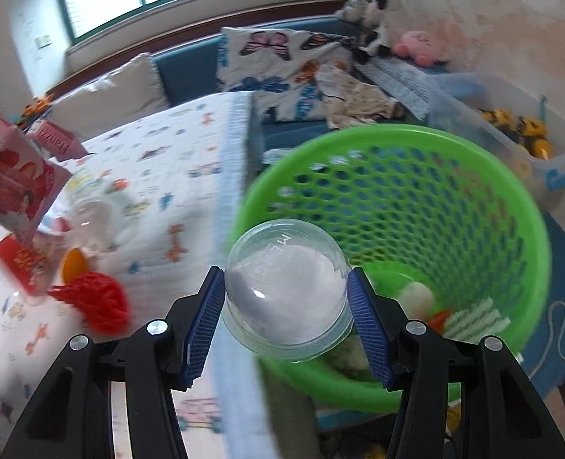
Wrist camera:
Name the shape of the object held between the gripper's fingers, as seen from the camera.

Round

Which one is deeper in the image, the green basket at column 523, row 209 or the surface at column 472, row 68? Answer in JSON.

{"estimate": "surface at column 472, row 68"}

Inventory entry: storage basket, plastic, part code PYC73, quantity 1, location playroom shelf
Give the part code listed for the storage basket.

PYC73

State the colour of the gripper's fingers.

Black

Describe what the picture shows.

A black gripper holds a round, clear-rimmed object with a whitish centre in front of a green perforated basket, beside a table with a patterned cloth and several items on it.

